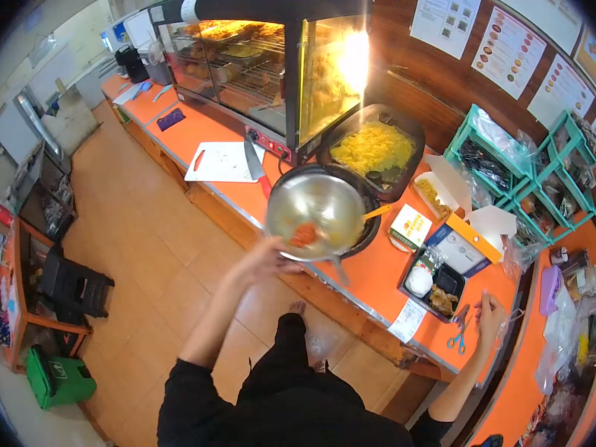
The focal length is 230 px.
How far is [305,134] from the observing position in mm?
701

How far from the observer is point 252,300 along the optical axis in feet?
4.340

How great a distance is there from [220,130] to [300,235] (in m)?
0.742

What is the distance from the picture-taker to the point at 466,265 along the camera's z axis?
0.576 metres

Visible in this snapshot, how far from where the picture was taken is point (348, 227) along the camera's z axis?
0.433m

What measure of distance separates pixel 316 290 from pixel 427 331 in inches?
29.33

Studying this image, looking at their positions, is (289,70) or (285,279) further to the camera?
(285,279)

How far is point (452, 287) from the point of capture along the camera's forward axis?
632 millimetres

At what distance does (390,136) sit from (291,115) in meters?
0.430

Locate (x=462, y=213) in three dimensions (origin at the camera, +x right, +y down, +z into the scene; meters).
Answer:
(0.607, -0.044, 0.690)

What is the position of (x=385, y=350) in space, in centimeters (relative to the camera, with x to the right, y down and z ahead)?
(50.0, 72.6, 110.3)

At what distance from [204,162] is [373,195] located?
0.644 m

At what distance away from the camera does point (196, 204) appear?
59.33 inches

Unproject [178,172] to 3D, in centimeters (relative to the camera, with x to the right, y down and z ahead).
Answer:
(-76.9, -33.1, 130.4)

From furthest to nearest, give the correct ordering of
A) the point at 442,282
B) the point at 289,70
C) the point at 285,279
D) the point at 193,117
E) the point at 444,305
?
the point at 285,279, the point at 193,117, the point at 442,282, the point at 444,305, the point at 289,70

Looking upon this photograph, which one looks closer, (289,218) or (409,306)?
(289,218)

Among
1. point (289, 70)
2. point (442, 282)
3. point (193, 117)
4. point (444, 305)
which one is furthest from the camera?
point (193, 117)

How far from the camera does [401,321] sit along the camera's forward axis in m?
0.579

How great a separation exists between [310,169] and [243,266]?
500 mm

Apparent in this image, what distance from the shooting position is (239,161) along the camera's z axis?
83.6cm

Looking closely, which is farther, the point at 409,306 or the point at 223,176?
the point at 223,176

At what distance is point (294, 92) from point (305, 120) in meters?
0.124

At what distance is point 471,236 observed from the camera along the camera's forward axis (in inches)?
19.84
